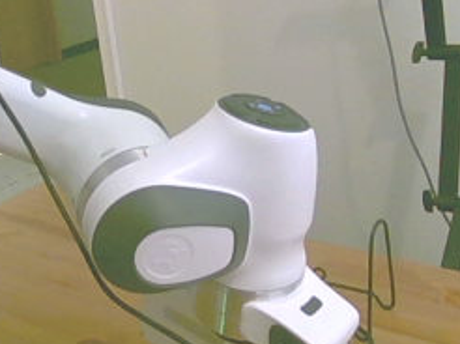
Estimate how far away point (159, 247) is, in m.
0.483
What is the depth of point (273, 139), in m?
0.499
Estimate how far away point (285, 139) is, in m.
0.503
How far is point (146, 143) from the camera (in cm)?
53.4
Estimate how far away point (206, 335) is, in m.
0.613
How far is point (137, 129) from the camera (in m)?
0.555
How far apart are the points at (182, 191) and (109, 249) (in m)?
0.061
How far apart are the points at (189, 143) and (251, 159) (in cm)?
4.3
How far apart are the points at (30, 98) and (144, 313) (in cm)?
23.2
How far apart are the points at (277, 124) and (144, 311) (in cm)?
24.5
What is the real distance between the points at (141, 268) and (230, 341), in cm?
13.6
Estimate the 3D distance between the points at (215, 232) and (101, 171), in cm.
9.0
